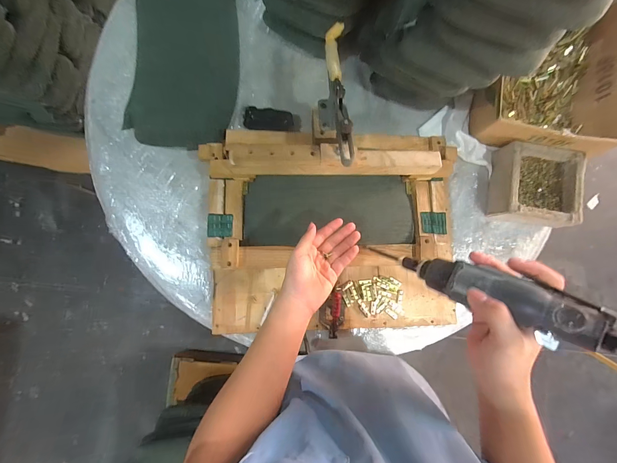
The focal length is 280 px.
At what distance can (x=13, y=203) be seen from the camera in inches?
49.68

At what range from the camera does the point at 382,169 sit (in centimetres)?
55.2

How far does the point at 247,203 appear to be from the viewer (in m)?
0.594

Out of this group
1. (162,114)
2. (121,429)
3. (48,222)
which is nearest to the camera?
(162,114)

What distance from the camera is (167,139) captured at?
1.928 ft

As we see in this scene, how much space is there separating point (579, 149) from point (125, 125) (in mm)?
1015

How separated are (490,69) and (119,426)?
210.2cm

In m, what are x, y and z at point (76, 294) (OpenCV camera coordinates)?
(-1.124, 0.307, 1.379)

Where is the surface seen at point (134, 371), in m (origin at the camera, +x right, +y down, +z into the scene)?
(-0.881, 0.707, 1.438)

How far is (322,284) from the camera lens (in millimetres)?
460

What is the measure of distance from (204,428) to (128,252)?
446 millimetres

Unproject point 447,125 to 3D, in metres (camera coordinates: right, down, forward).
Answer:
(0.339, -0.258, 0.695)

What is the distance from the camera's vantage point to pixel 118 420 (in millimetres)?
1492

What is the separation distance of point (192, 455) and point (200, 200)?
1.551 feet

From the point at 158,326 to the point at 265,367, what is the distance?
1249 millimetres

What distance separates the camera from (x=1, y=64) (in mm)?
835

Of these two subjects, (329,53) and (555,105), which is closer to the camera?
(329,53)

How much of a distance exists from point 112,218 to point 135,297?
0.904m

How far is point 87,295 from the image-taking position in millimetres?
1367

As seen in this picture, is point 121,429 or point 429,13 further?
point 121,429

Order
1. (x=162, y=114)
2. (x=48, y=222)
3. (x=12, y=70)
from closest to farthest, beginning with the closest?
(x=162, y=114), (x=12, y=70), (x=48, y=222)

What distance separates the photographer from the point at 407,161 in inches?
21.87

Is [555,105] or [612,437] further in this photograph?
[612,437]
